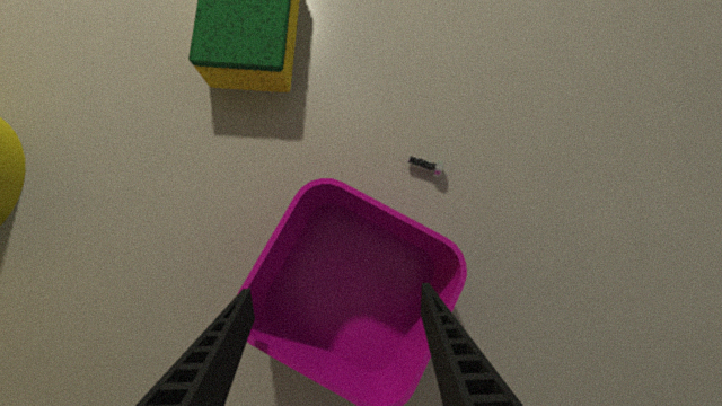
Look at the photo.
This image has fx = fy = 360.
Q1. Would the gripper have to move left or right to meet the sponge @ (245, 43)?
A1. left

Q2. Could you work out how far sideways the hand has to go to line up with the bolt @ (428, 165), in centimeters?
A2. 5.6 right

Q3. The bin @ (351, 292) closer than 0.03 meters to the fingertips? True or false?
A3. false

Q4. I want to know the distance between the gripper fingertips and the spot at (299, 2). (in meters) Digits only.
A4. 0.216

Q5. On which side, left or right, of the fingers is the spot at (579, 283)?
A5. right

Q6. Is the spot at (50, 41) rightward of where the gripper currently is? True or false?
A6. false

